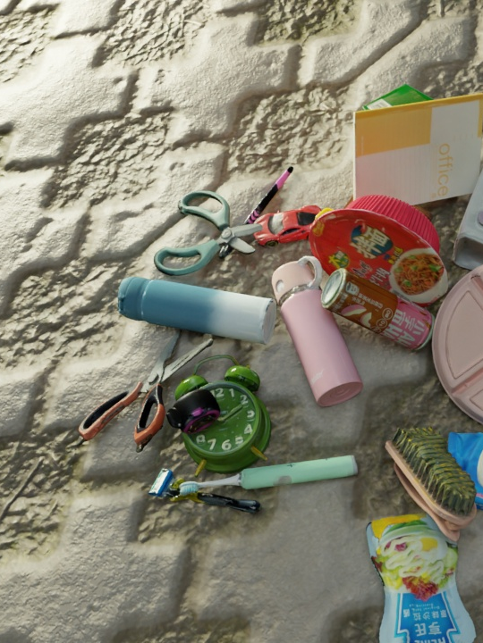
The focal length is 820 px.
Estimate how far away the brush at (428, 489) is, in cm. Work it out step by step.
Opposite edges: (400, 428), (467, 526)
Physical span parallel to the image plane: about 14.1 cm
Apparent span = sqrt((467 - 400)^2 + (526 - 428)^2) = 119 px
Depth = focal length * physical span / apparent span = 820 * 14.1 / 119 = 97.2 cm
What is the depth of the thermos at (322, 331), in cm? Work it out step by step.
Opposite edges: (290, 261), (339, 404)
Physical span parallel to the image plane: about 20.0 cm
Apparent span = sqrt((339 - 290)^2 + (404 - 261)^2) = 151 px
Depth = focal length * physical span / apparent span = 820 * 20.0 / 151 = 108.6 cm
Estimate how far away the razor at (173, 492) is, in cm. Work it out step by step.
Opposite edges: (154, 480), (260, 508)
Physical span parallel to the image plane: about 13.9 cm
Apparent span = sqrt((260 - 154)^2 + (508 - 480)^2) = 110 px
Depth = focal length * physical span / apparent span = 820 * 13.9 / 110 = 103.6 cm
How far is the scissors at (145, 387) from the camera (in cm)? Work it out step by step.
Opposite edges: (74, 445), (213, 338)
Physical span parallel to the image plane: about 23.1 cm
Apparent span = sqrt((213 - 74)^2 + (445 - 338)^2) = 175 px
Depth = focal length * physical span / apparent span = 820 * 23.1 / 175 = 108.2 cm
